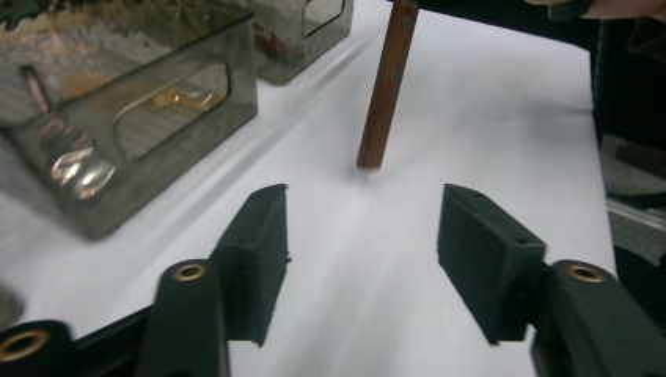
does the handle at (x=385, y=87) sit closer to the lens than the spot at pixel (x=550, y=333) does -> Nope.
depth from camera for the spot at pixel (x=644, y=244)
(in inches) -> Estimated at 42.5in.
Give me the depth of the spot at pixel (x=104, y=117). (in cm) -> Around 15.3cm.
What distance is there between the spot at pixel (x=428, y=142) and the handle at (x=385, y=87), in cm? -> Close to 8.9cm.
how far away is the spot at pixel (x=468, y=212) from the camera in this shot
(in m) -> That's 0.082m.
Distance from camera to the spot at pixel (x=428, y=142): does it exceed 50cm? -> Nope.
